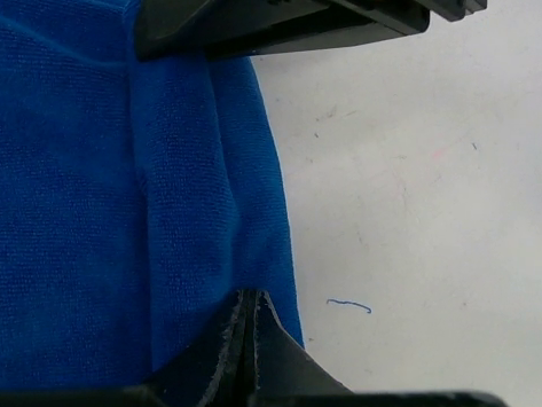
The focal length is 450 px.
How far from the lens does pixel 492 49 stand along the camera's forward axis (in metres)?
0.29

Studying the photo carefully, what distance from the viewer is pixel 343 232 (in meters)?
0.20

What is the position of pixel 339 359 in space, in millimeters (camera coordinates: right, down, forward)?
(29, 65, 182)

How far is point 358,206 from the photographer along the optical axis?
20.8cm

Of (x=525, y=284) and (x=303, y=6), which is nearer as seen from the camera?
(x=303, y=6)

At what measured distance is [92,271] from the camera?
134 mm

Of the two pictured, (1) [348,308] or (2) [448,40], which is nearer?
(1) [348,308]

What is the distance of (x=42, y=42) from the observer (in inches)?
5.57

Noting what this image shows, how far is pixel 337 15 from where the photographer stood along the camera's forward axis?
11.7 centimetres

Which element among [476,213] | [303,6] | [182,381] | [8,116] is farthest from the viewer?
[476,213]

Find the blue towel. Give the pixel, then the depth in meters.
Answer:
(30,174), 0.133 meters

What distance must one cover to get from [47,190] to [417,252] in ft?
0.54

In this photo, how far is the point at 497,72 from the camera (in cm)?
29.2

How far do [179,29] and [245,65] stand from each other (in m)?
0.05

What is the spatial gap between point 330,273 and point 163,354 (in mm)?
83

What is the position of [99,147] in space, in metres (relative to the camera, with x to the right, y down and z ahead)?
(-0.056, -0.018, 0.146)

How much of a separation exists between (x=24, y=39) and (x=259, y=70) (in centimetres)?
9.5

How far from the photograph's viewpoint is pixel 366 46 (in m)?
0.24
